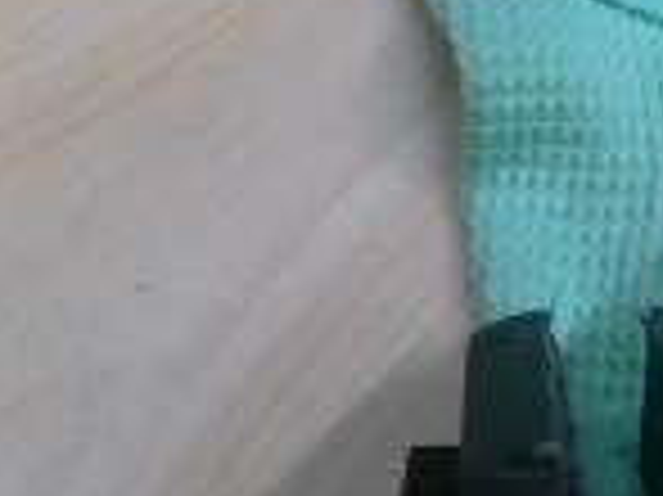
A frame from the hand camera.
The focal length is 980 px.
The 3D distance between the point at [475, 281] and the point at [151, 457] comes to 4 cm.
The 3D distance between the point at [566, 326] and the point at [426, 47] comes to 5 cm.
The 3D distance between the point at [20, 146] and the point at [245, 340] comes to 4 cm.
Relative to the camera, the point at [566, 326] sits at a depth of 10 cm.
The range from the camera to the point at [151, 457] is 11 cm.
